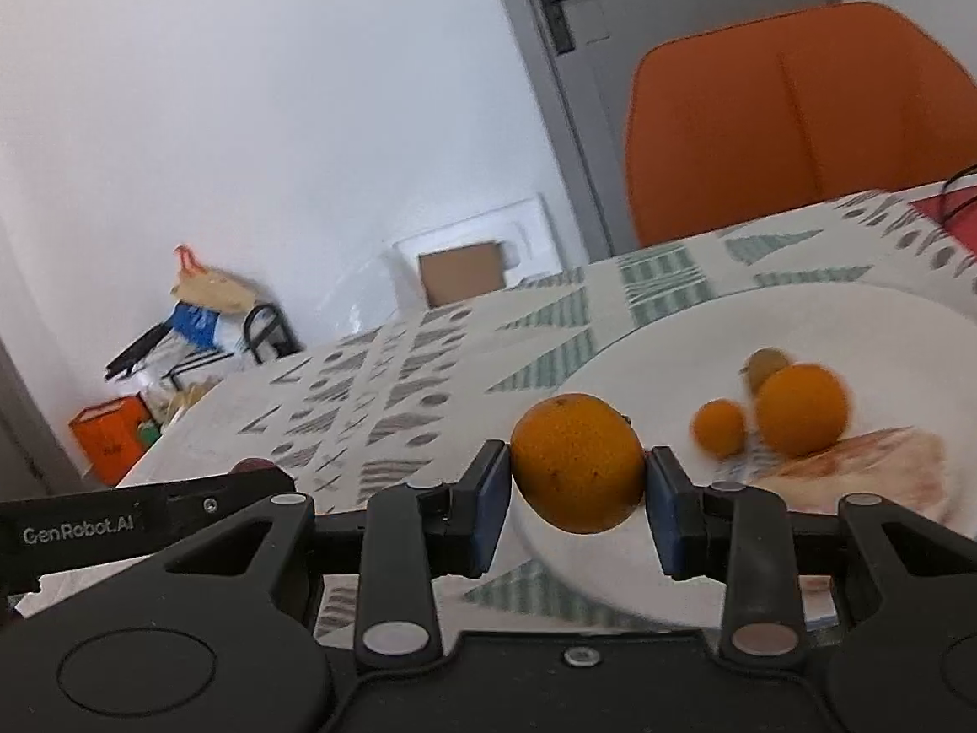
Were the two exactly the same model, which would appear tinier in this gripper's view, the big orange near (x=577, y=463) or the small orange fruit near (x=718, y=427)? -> the small orange fruit
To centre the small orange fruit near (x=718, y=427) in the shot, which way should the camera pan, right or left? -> right
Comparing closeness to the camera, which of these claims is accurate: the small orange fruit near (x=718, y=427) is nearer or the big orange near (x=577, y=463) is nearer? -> the big orange is nearer
